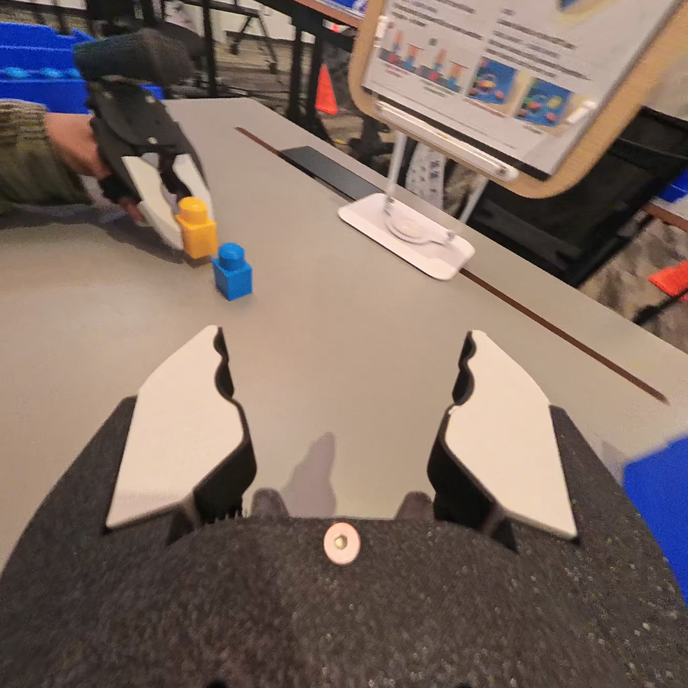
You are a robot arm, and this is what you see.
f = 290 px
Prompt: need distance point (218, 208) to point (142, 347)
Use mm. Reply in plain English.
Response: Around 266mm.

Prompt: need distance point (127, 657) to point (453, 309)
Use mm. Reply in plain English.
Response: Around 440mm.

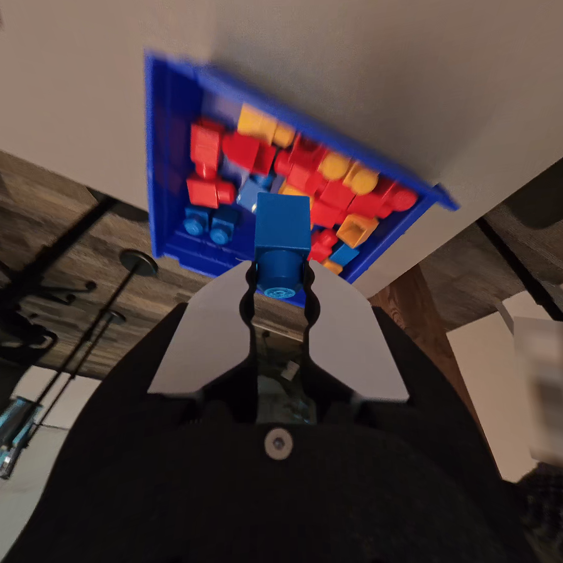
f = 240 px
Prompt: need distance point (69, 327) to point (53, 358)
Use mm. Reply in plain English.
Response: Around 1431mm.

Prompt: need distance point (546, 15) to point (487, 180)
Use mm. Reply in plain English.
Response: Around 142mm.

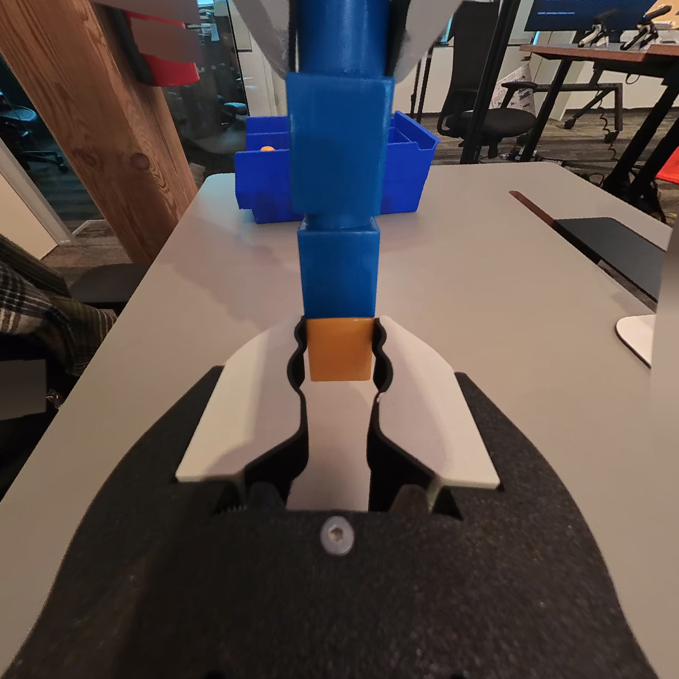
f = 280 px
Prompt: need distance point (637, 427) to point (63, 48)
Use mm. Reply in plain English.
Response: Around 912mm.

Prompt: need distance point (8, 447) to point (343, 462)
Use mm. Reply in plain English.
Response: Around 281mm.

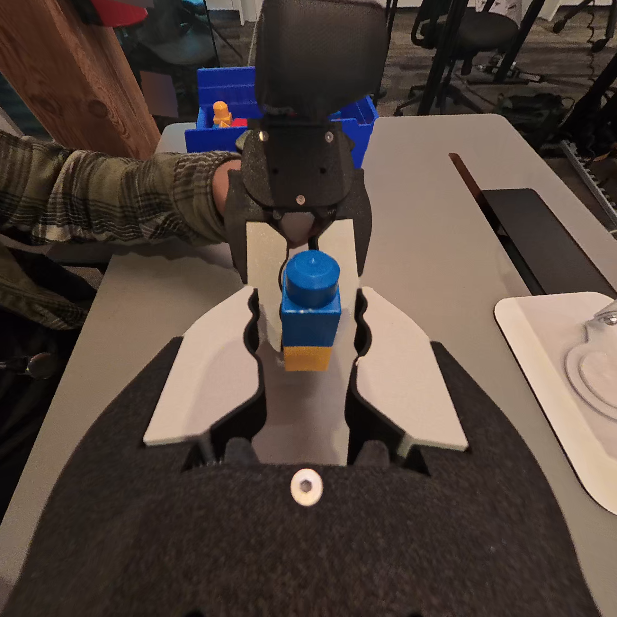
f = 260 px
Prompt: need distance point (154, 34) to point (12, 553)
Use mm. Reply in plain English.
Response: Around 2581mm.

Prompt: need distance point (400, 251) to point (549, 295)
Use mm. Reply in plain English.
Response: Around 198mm.

